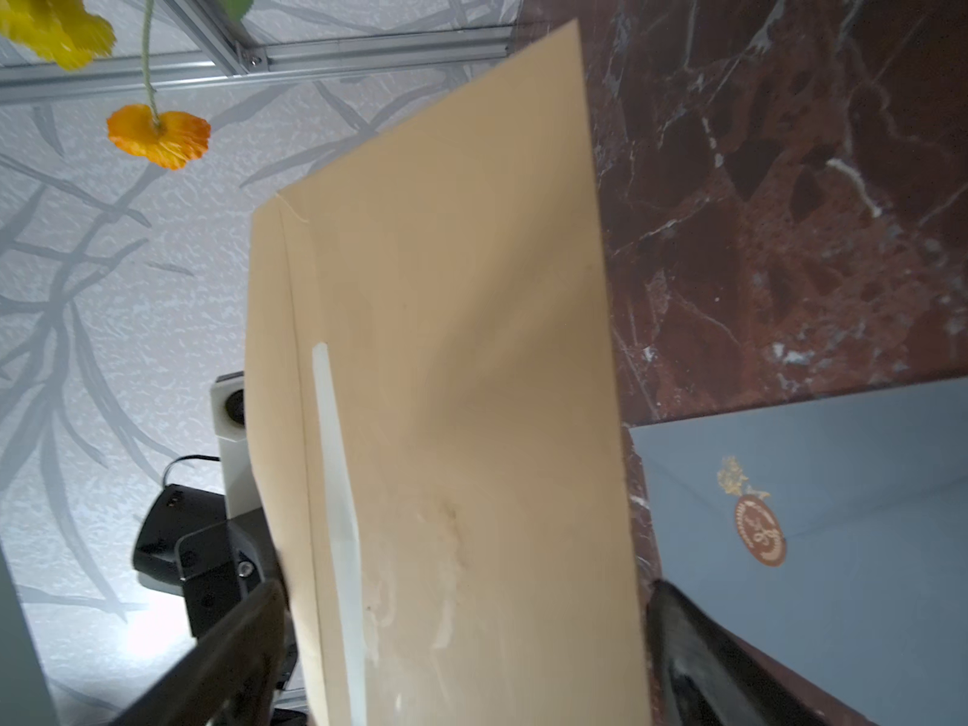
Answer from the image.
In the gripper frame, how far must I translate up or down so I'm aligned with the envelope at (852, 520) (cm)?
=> Down 2.6 cm.
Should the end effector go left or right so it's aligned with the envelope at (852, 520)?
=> Right.
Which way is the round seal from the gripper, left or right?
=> Right.
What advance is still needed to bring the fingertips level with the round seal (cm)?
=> About 8.1 cm.
